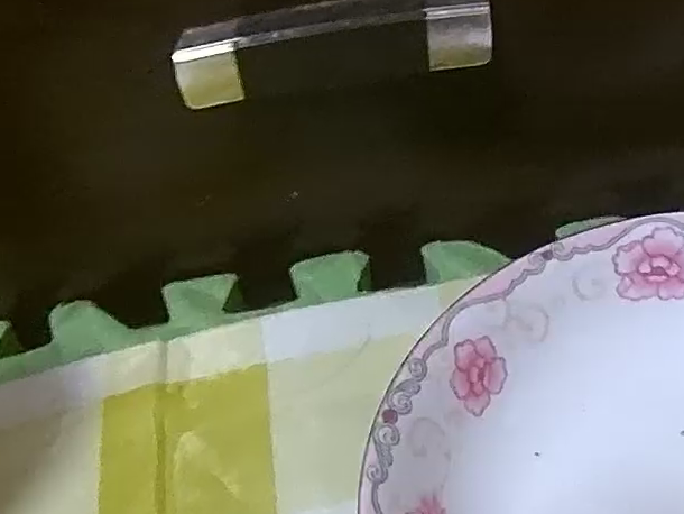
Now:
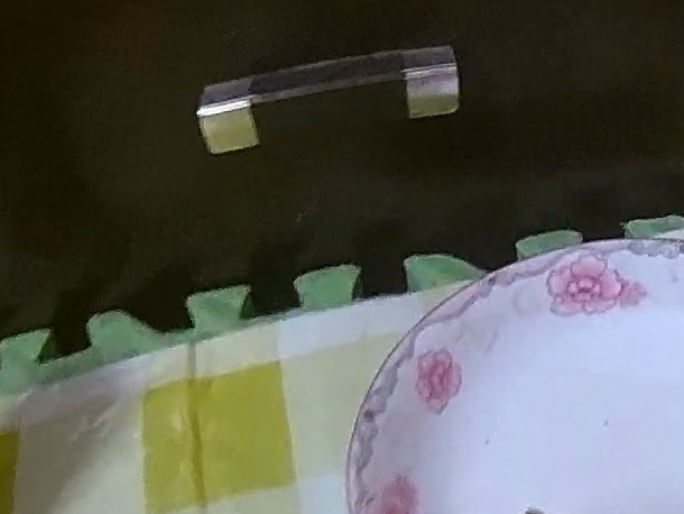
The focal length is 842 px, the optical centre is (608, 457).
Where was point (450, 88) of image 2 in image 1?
[479, 36]
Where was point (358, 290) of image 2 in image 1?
[365, 281]
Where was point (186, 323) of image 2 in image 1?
[161, 317]
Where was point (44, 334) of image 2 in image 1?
[1, 327]
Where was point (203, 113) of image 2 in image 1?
[179, 59]
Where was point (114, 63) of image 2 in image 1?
[79, 5]
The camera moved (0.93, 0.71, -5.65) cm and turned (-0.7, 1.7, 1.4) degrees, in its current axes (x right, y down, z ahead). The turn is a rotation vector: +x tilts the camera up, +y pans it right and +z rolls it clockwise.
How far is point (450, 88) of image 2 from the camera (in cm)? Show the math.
In image 1: (479, 36)
Lens distortion: too large to triangulate
Depth: about 26.6 cm
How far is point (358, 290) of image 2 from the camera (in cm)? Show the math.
In image 1: (365, 281)
Lens distortion: too large to triangulate
Depth: about 32.8 cm
